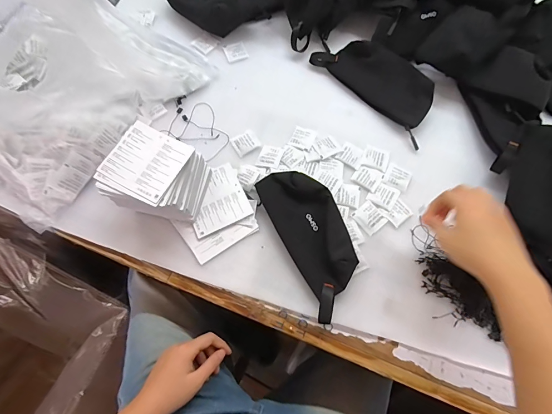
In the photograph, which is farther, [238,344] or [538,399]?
[238,344]

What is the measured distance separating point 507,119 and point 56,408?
2.988 feet

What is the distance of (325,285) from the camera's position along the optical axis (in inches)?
16.94

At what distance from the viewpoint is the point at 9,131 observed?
0.486 meters

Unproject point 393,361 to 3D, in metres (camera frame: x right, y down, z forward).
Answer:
(0.154, 0.202, 0.421)

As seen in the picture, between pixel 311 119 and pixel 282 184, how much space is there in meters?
0.149

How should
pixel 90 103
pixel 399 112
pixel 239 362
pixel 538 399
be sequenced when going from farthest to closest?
1. pixel 239 362
2. pixel 399 112
3. pixel 90 103
4. pixel 538 399

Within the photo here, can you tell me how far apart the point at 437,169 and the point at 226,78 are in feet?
1.310

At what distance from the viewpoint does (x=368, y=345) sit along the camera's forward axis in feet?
1.405

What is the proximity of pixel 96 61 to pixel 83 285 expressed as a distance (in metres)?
0.398

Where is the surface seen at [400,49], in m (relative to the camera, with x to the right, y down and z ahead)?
(0.221, -0.280, 0.573)

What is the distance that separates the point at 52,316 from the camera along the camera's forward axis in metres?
0.808

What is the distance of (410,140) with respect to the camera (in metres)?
0.536

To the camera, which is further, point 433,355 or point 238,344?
point 238,344

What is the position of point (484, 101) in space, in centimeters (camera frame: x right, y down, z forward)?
(35.5, -17.9, 54.7)

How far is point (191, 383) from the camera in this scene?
1.381 ft

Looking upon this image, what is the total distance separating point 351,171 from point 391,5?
32.4 cm

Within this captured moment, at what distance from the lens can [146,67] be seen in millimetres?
546

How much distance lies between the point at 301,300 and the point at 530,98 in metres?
0.491

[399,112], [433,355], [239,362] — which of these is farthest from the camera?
[239,362]

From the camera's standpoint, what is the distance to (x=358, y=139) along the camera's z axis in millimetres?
538

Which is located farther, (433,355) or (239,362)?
(239,362)

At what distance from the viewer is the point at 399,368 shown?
41.8cm
